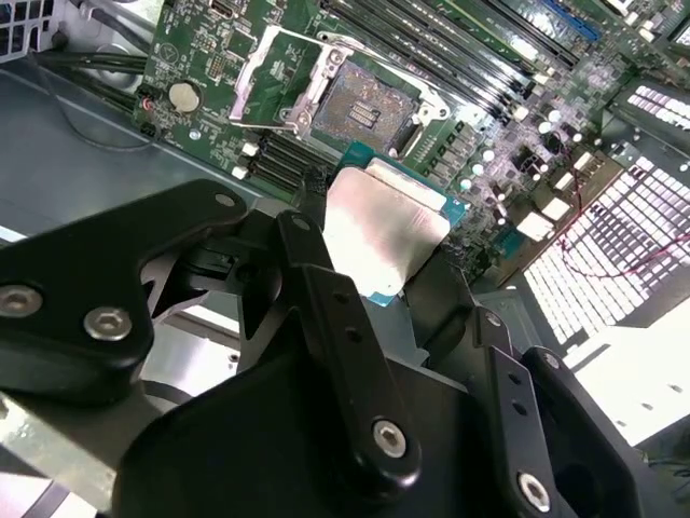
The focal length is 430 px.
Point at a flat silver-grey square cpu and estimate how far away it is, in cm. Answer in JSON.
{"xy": [387, 217], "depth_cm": 14.3}
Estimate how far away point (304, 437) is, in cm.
6.4
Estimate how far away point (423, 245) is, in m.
0.15
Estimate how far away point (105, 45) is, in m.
0.29
